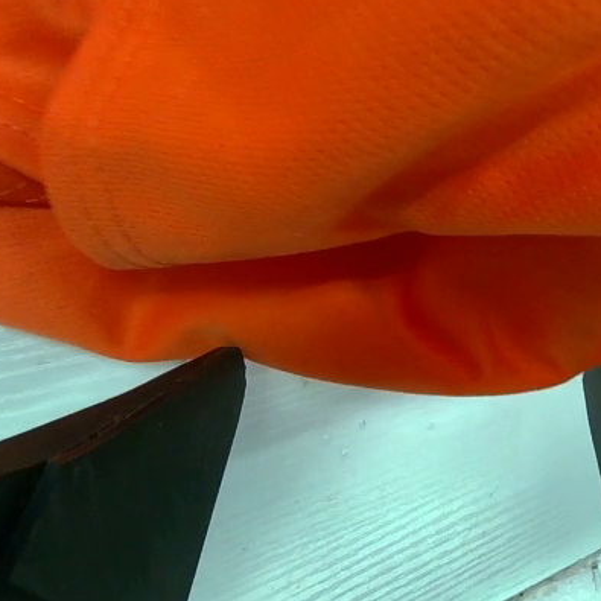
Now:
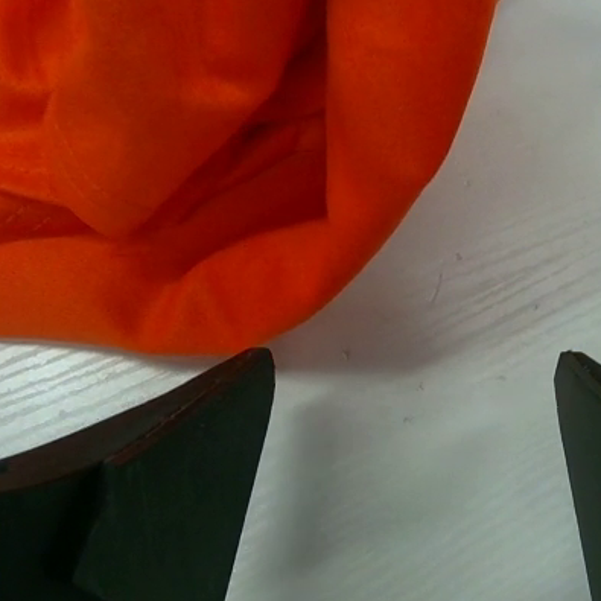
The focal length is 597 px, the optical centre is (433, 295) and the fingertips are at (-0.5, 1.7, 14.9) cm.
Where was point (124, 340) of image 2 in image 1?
[104, 345]
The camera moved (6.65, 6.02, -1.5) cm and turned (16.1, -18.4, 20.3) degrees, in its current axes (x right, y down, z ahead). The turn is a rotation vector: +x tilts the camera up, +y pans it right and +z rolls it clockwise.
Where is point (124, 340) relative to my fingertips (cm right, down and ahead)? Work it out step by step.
Match in image 1: (104, 345)
Lens distortion: small
Without the rotation = (104, 345) rotated by (-16.1, 18.4, -20.3) degrees = (368, 584)
Shift in x = 368 - 124 = 244 px
Pixels from centre = 368 - 433 = -65 px
Depth = (focal length · move right - pixels from centre · move ahead) / shift = (597 · 6.65 - (-65) · (-1.5)) / 244 = (3970.05 - 97.5) / 244 = 3872.55 / 244 = 15.9 cm
Right of the camera = (x - centre x) · depth / focal length = (124 - 433) · 15.9 / 597 = -8.2 cm
Down from the camera = (y - centre y) · depth / focal length = (340 - 295) · 15.9 / 597 = 1.2 cm
Offset = (right, down, depth) - fingertips = (-8.2, 1.2, 15.9) - (-0.5, 1.7, 14.9) = (-7.7, -0.5, 1.0) cm
Is that point where the fingertips would close? no
